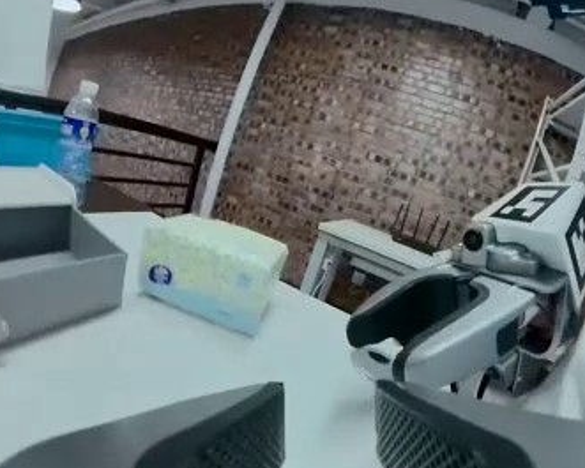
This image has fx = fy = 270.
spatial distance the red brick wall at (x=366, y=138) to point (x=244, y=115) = 1.06 meters
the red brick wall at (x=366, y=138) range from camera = 1.80 meters
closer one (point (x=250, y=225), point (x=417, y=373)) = point (x=417, y=373)
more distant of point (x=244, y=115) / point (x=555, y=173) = point (x=244, y=115)
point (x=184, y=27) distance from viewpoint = 2.58 meters
